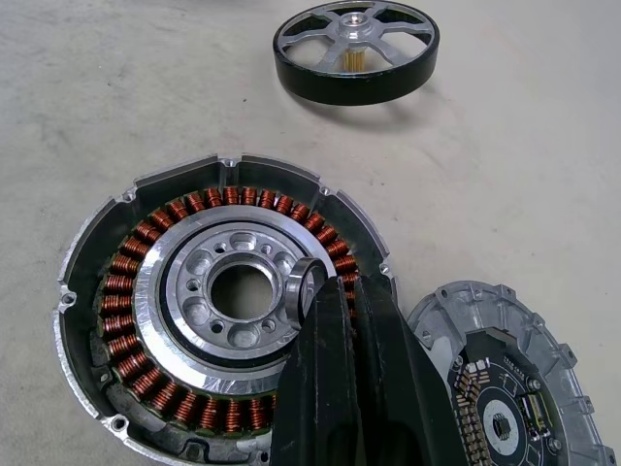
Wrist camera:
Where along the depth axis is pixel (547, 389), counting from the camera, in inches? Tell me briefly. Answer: Pixel (547, 389) is at a depth of 3.9 inches.
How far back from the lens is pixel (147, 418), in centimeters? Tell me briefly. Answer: Relative to the camera, pixel (147, 418) sits at a depth of 8.3 centimeters.
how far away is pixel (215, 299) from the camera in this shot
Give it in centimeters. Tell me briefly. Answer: The estimated depth of pixel (215, 299) from the camera is 10.9 centimeters.
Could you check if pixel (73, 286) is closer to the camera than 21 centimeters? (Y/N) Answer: Y.
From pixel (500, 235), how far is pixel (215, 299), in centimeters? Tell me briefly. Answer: The segment joining pixel (500, 235) and pixel (215, 299) has a length of 10.4 centimeters.
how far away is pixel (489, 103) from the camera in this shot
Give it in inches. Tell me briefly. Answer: Measured from the camera, pixel (489, 103) is 7.5 inches away.
